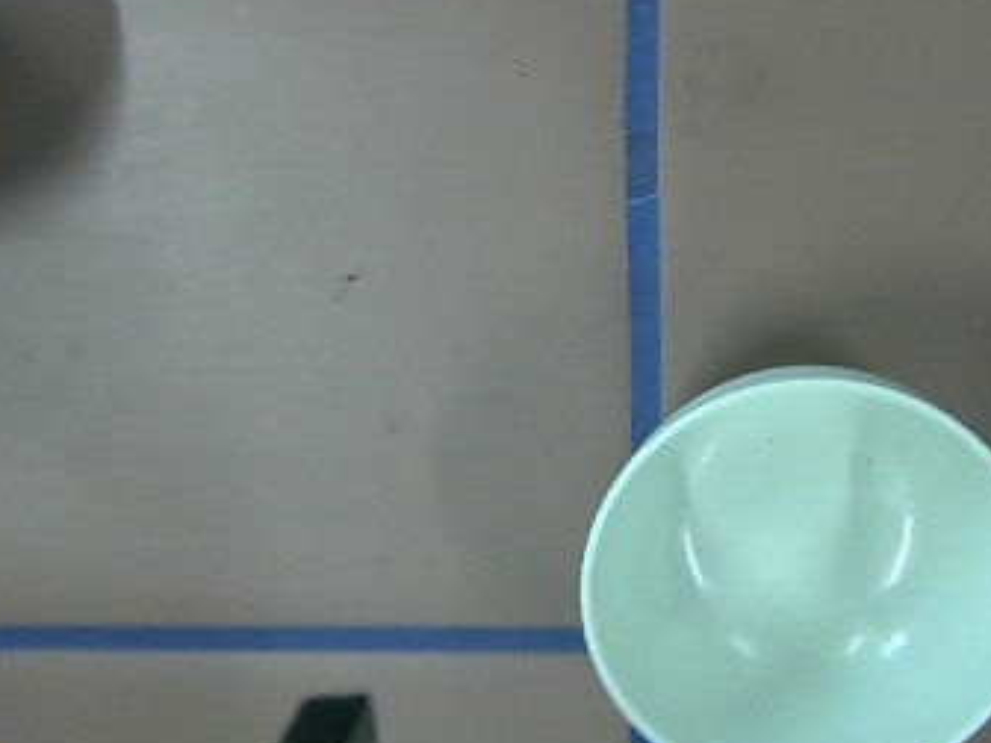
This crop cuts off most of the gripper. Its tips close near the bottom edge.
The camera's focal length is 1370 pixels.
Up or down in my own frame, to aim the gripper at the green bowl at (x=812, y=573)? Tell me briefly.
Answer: You'd move down.
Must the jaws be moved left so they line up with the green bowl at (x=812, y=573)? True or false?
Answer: False.
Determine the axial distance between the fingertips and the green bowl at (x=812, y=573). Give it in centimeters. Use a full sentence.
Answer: The remaining forward travel before the fingers are even with the green bowl at (x=812, y=573) is 28.5 centimeters.
